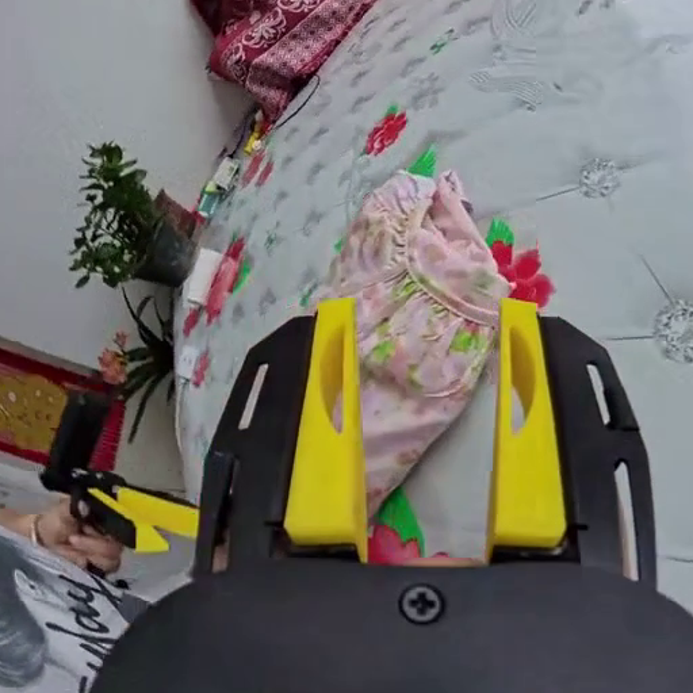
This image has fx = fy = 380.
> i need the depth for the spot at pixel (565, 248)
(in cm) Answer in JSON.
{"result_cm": 19.9}
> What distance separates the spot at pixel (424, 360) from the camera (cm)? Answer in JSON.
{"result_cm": 21.0}
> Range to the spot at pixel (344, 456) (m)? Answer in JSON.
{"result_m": 0.076}
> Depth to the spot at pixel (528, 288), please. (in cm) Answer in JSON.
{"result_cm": 21.4}
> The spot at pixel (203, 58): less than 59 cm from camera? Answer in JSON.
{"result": false}
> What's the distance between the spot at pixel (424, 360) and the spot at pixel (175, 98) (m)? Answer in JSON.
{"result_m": 1.465}
